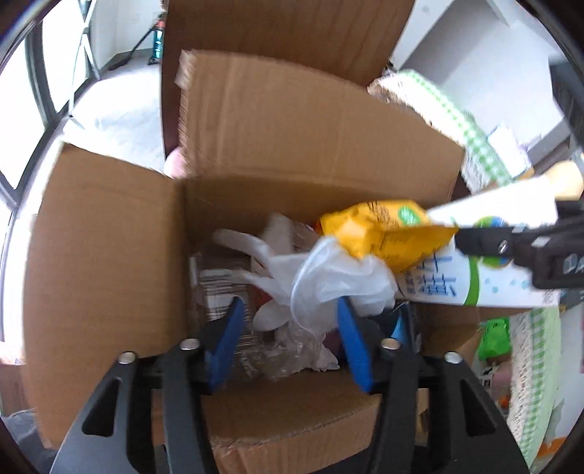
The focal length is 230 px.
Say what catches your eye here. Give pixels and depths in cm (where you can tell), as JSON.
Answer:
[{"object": "box", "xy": [110, 255], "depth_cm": 8.2}, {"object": "snack bag", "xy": [383, 230]}]

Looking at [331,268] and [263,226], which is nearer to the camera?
[331,268]

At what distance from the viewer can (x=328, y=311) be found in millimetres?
127

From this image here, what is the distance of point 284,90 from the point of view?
0.123 meters

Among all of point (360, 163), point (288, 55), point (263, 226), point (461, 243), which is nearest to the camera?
point (461, 243)

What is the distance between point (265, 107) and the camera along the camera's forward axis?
0.411ft

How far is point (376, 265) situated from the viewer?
115 millimetres

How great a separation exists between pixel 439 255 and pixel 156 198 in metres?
0.178

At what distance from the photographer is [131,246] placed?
92 mm

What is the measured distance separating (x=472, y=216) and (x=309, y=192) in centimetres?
12.4

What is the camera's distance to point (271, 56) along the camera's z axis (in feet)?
0.848

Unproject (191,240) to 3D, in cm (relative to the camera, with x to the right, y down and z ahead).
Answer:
(-9.4, -0.5, 20.3)

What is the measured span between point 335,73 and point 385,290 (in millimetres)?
379

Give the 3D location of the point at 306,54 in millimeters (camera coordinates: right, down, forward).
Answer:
(27, -310, 267)

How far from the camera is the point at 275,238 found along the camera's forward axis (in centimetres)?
18.5

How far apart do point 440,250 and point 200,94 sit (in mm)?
181

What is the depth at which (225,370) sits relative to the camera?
75 mm

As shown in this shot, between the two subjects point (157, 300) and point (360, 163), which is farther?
point (360, 163)
